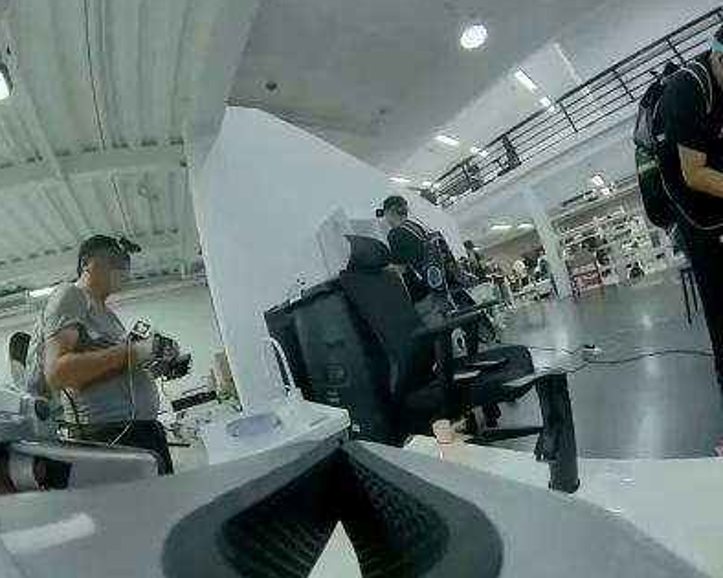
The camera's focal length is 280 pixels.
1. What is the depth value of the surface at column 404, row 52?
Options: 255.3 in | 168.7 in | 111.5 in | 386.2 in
168.7 in
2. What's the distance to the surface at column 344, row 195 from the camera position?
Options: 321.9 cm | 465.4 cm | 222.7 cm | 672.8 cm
321.9 cm
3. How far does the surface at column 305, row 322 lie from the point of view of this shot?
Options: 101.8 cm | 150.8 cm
150.8 cm
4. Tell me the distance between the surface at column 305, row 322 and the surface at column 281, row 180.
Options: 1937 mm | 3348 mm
1937 mm
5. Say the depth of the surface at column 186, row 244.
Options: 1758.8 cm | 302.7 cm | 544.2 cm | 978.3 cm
302.7 cm
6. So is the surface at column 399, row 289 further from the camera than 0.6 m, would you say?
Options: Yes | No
Yes
